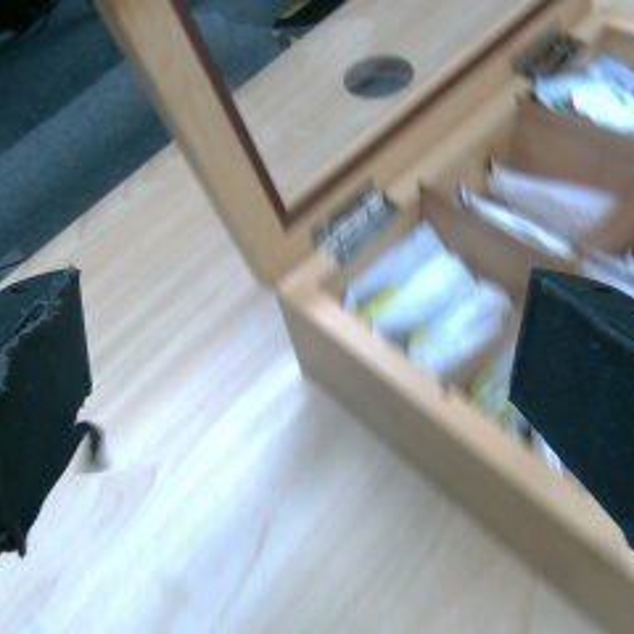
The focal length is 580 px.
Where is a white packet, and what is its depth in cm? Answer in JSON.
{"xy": [566, 204], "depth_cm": 25.6}
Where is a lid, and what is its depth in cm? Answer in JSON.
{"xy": [291, 151], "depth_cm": 38.9}
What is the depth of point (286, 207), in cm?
23.5
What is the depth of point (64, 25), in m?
1.939
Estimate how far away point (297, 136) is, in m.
0.397
